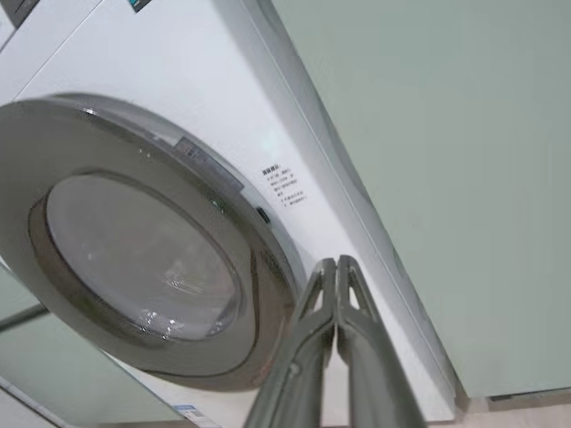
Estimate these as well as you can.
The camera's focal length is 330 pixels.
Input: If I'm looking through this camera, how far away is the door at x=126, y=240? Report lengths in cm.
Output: Its depth is about 52cm.
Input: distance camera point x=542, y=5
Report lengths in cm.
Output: 20cm from the camera.
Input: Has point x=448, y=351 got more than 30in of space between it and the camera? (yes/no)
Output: No
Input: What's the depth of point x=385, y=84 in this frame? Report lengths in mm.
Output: Roughly 265mm from the viewpoint.
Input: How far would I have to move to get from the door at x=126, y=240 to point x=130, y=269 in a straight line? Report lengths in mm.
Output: Around 67mm.
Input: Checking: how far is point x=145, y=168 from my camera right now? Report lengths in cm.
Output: It's about 35cm away.
